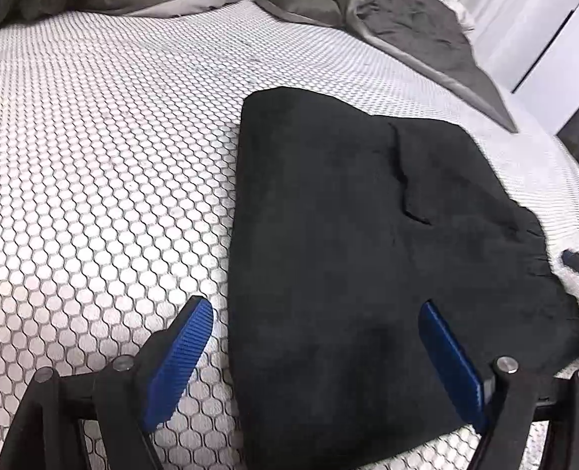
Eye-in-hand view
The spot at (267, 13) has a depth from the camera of 45.1 centimeters.
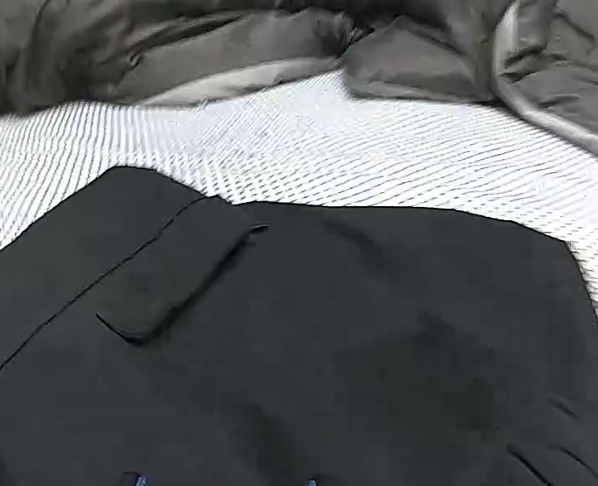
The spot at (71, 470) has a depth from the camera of 14.2 centimeters.
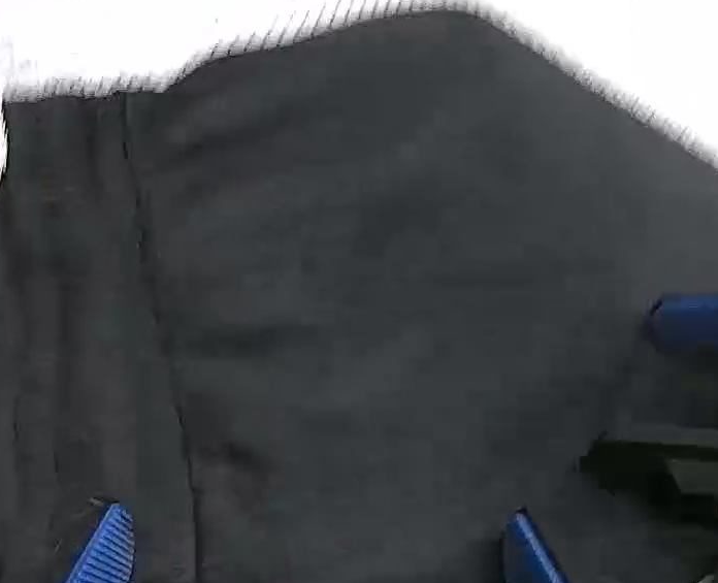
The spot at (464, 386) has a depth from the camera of 16.8 centimeters.
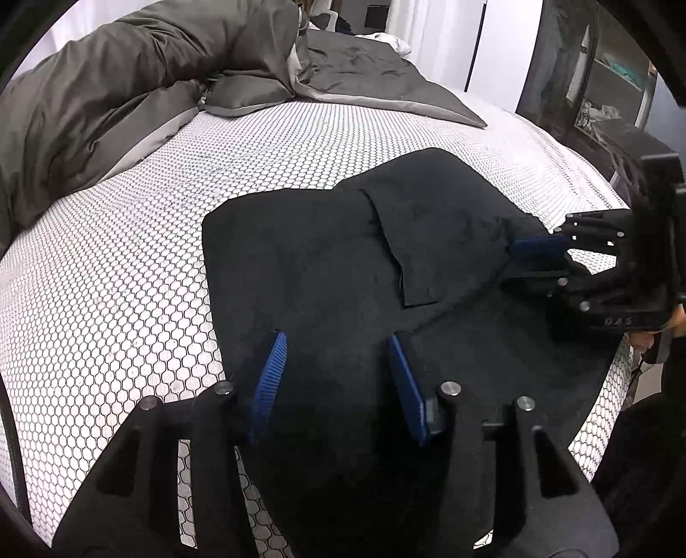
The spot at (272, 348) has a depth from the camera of 11.0 centimeters.
